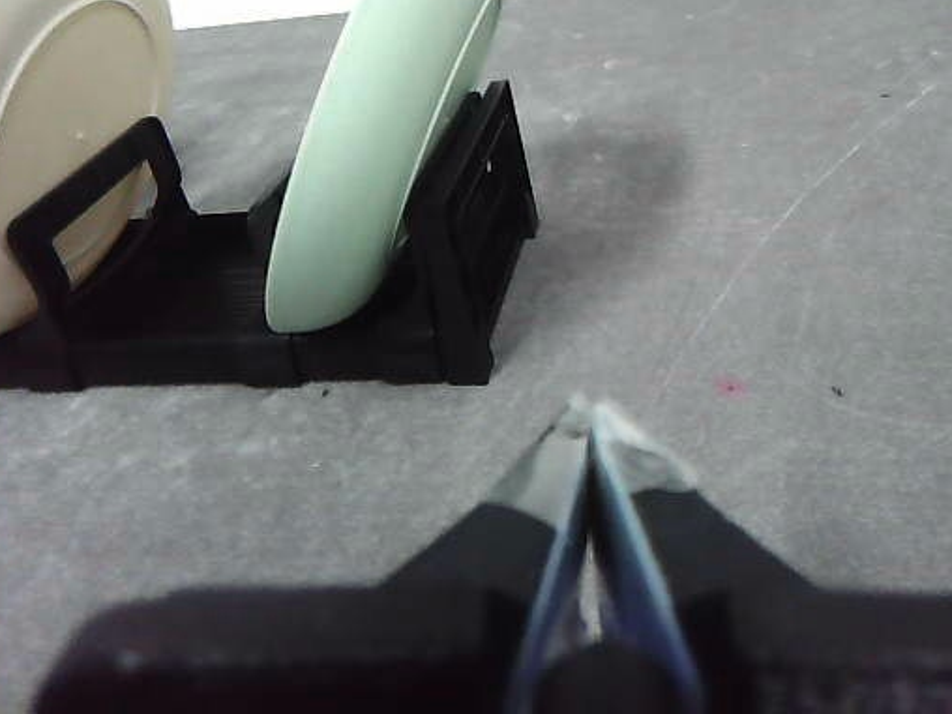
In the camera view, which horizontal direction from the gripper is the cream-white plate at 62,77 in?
Left
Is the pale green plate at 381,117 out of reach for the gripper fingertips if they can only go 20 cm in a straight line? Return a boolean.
False
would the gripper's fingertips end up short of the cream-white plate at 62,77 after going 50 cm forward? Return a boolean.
False
